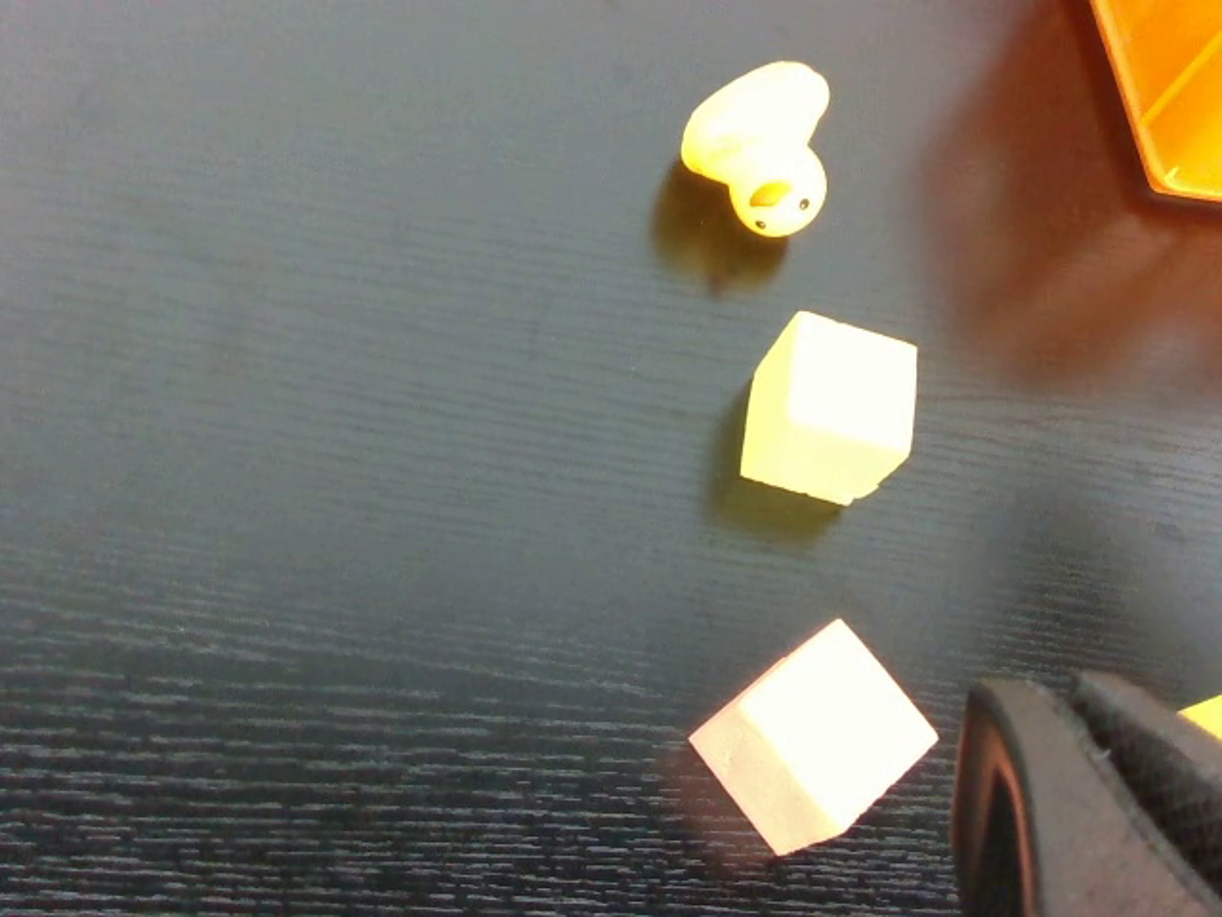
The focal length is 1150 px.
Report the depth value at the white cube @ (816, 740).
about 26.9 centimeters
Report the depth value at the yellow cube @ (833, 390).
about 31.9 centimeters
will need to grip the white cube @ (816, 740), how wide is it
about 5.1 centimeters
